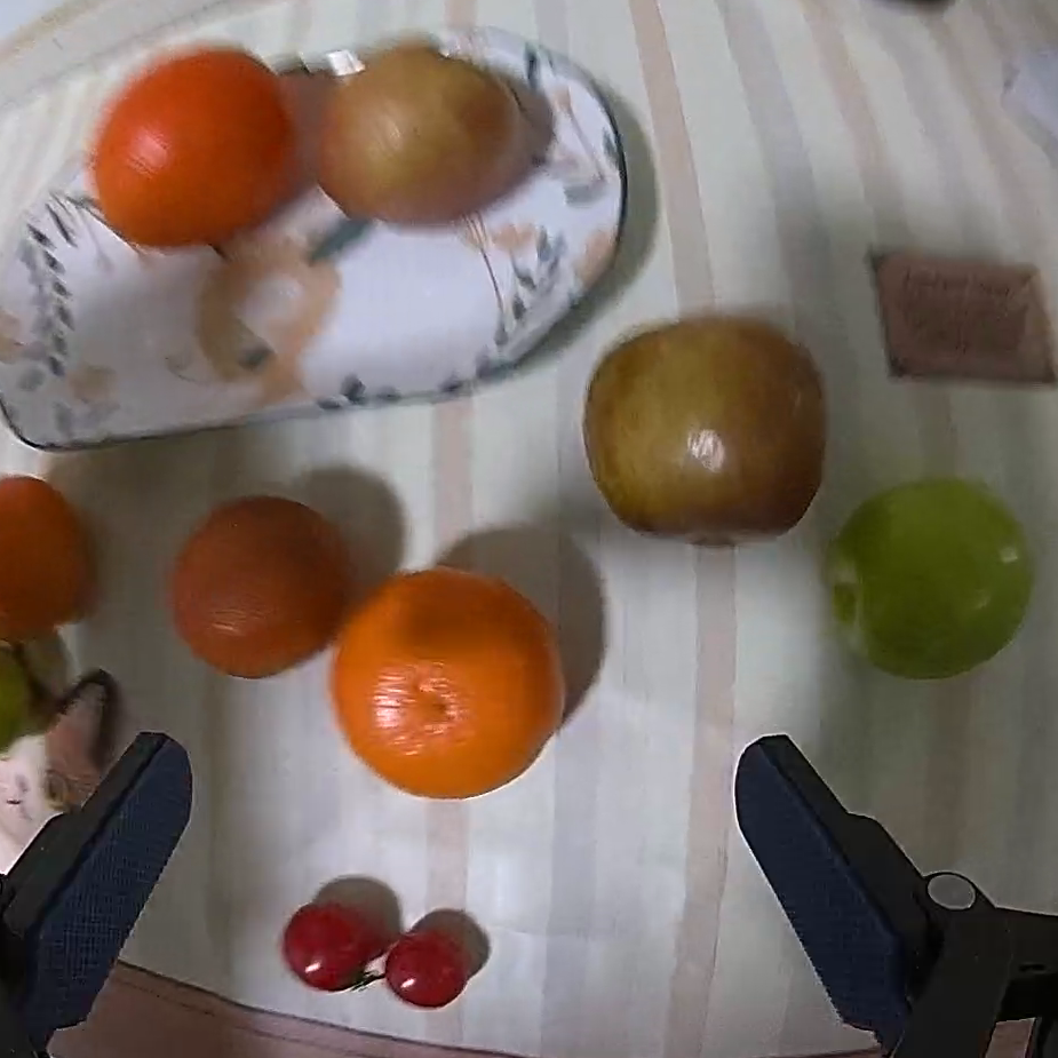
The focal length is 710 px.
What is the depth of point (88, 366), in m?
0.264
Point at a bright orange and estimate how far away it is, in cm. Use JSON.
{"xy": [450, 694], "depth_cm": 16.9}
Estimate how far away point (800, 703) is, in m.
0.191
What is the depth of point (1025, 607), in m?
0.141
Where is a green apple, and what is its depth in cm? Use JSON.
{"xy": [932, 565], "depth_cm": 14.5}
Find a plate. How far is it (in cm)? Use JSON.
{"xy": [106, 343], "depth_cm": 26.4}
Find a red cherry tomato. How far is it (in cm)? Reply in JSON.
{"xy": [423, 968], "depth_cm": 18.8}
